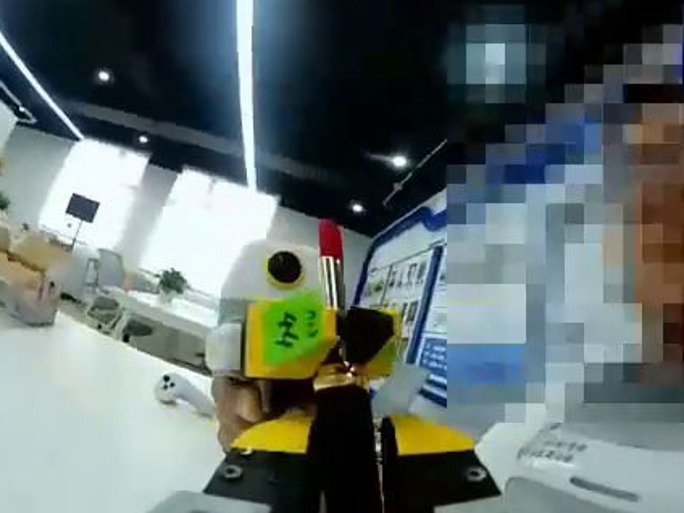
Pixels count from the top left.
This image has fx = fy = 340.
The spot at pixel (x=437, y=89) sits 8 feet from the camera.
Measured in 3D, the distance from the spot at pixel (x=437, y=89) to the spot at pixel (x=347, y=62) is 3 feet.
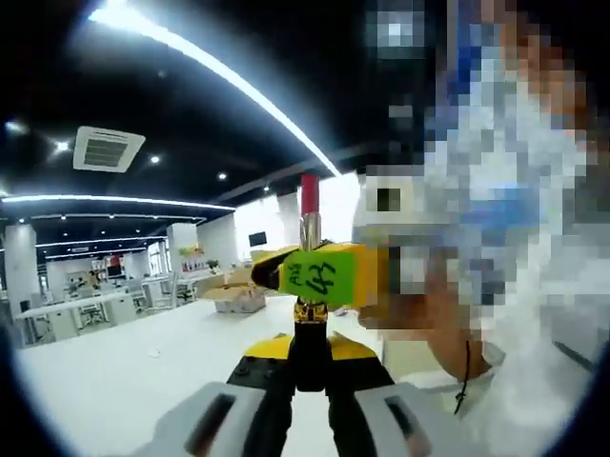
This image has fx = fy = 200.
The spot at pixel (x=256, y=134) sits 10 feet from the camera.
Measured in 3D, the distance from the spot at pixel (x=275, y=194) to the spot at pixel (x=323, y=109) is 13 feet.
